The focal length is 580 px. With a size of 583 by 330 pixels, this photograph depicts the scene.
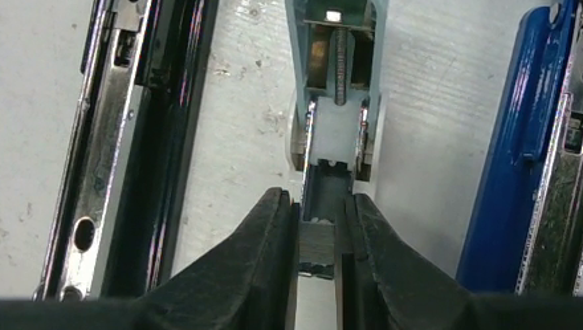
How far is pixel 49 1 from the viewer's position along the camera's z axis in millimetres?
201

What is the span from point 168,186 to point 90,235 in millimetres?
28

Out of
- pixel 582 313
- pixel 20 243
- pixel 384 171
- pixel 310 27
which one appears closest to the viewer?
pixel 582 313

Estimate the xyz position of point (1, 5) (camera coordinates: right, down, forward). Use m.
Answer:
(-0.101, -0.056, 0.204)

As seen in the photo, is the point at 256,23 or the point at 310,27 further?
the point at 256,23

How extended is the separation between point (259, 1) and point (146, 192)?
71 millimetres

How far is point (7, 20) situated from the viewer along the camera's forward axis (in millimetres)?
204

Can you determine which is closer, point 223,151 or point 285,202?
point 285,202

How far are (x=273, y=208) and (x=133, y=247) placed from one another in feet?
0.24

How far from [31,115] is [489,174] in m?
0.15

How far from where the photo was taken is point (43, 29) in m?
0.20

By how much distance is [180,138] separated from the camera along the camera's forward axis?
187 mm

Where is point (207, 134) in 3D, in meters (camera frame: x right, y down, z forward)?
(-0.028, -0.010, 0.193)

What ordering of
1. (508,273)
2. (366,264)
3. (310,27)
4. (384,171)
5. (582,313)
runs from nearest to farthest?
(582,313) → (366,264) → (310,27) → (508,273) → (384,171)

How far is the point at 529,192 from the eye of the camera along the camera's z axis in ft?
0.52

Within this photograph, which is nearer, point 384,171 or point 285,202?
point 285,202

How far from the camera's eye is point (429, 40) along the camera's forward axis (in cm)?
17.9

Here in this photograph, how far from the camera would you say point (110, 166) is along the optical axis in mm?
167

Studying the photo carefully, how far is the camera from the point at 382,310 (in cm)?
7.4

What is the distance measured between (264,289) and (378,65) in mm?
72

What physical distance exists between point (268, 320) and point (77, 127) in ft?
0.35

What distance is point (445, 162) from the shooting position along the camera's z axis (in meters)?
0.18

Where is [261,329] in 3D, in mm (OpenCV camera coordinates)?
(-4, 22, 78)
